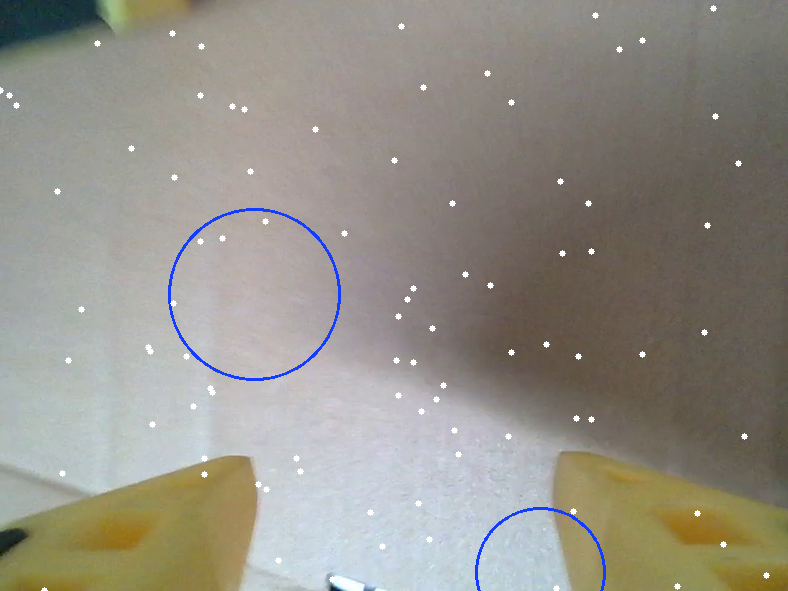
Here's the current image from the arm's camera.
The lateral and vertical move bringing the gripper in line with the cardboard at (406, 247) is 0.1 inches to the right and 0.9 inches up.
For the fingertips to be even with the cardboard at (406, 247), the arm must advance 2.6 inches.
